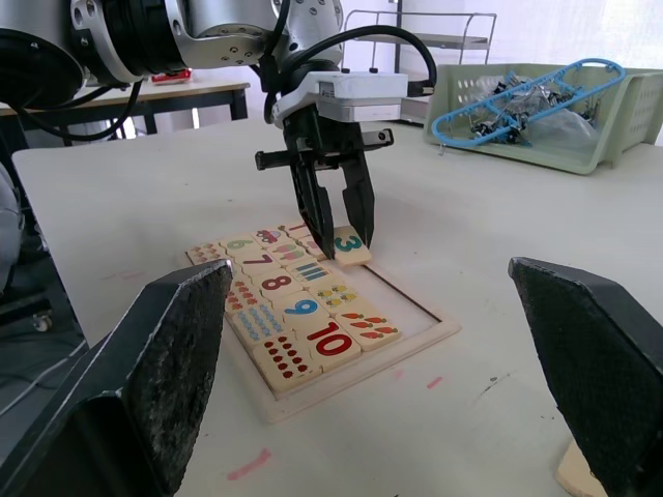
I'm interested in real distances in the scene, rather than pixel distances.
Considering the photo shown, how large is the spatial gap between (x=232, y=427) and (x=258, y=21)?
0.818 feet

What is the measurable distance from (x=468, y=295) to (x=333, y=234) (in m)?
0.104

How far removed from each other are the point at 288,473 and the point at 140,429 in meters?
0.129

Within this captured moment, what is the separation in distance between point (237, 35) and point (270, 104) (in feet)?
0.162

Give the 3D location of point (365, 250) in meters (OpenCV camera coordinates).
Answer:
(0.026, 0.002, 0.308)

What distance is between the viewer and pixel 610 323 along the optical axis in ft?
0.218

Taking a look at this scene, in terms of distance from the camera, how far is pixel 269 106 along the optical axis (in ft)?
0.983

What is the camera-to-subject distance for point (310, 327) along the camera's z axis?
0.804 feet

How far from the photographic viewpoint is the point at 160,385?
0.064 metres

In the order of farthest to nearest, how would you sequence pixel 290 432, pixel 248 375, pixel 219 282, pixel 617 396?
pixel 248 375
pixel 290 432
pixel 219 282
pixel 617 396

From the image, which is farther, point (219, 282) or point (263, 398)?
point (263, 398)

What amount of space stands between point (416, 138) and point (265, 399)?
0.568m

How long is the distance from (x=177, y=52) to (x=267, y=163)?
97 millimetres

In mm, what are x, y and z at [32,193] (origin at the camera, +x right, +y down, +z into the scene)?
(-370, -68, 498)

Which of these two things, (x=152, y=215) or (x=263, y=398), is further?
(x=152, y=215)

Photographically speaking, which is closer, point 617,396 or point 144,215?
point 617,396

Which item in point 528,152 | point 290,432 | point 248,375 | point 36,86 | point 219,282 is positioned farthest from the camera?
point 528,152

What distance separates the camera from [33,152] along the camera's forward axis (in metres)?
0.669

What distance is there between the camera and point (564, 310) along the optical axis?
79 mm

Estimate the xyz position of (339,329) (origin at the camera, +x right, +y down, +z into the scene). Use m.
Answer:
(0.005, 0.049, 0.242)

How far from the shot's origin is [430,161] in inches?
21.97

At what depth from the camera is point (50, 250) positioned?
0.363m

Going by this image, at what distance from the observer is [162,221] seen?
40.7 cm
